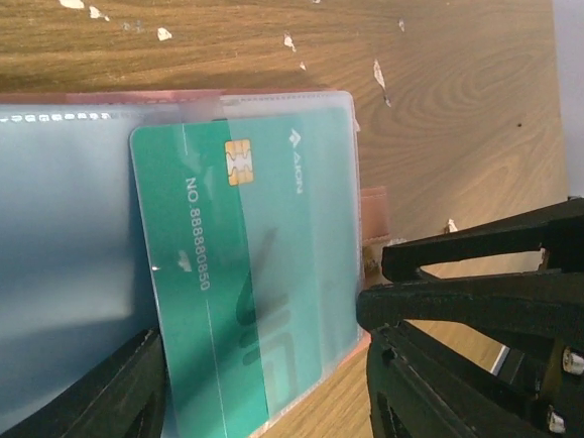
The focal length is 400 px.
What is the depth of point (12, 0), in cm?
8.1
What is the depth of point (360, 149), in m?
0.17
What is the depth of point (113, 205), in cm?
8.4
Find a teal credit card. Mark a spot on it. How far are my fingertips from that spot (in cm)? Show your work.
Where the fingertips would meet: at (265, 354), depth ≈ 9.5 cm
Teal credit card: at (249, 200), depth ≈ 10.3 cm
Ahead = object depth − fingertip depth = 10.3 − 9.5 = 0.8 cm
Right of the fingertips ≈ -0.4 cm
Down from the fingertips ≈ -3.7 cm
Total distance = √(ahead² + right² + down²) = √(0.8² + (-0.4)² + (-3.7)²) = 3.8 cm
